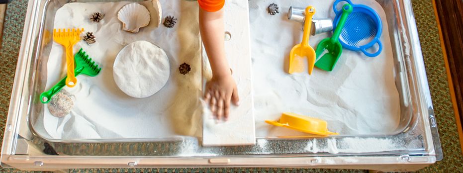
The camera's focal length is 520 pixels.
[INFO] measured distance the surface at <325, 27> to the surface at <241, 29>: 0.26 m.
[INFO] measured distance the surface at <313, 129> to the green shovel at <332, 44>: 0.28 m.
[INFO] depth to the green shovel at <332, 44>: 1.48 m.
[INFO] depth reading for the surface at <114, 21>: 1.52 m.
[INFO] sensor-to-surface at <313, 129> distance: 1.33 m.
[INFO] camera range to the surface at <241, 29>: 1.40 m.
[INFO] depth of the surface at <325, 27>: 1.49 m.
